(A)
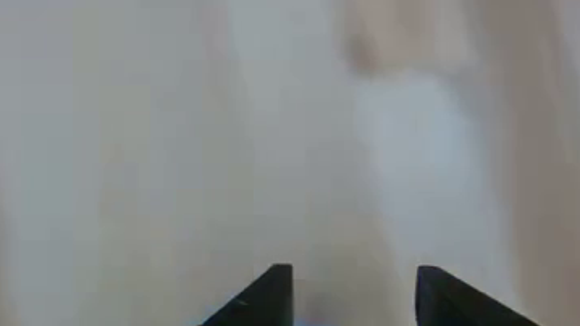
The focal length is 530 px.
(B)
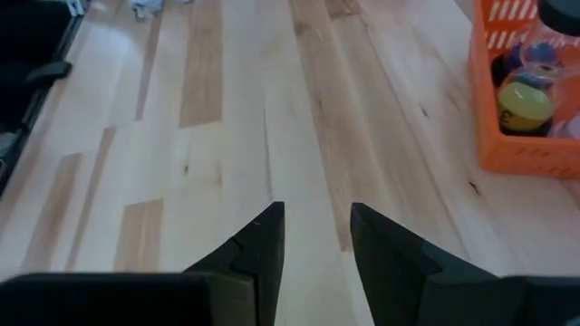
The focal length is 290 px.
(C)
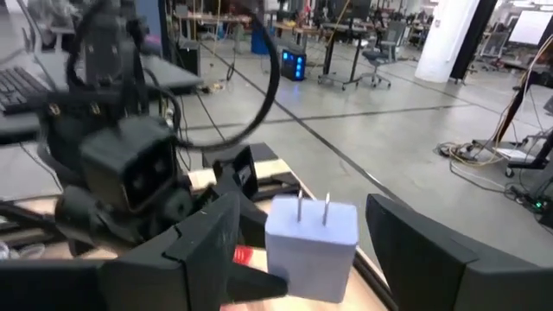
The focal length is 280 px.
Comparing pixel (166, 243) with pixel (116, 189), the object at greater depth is pixel (116, 189).
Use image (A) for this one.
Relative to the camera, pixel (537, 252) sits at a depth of 18.5 cm.
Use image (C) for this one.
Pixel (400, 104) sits 434.9 cm from the camera.
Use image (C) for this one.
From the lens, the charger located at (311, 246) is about 13.5 cm away.
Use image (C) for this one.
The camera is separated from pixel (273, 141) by 298.1 cm.
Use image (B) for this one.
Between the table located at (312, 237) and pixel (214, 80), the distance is 20.7 cm.
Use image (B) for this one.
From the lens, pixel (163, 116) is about 30.8 cm away.
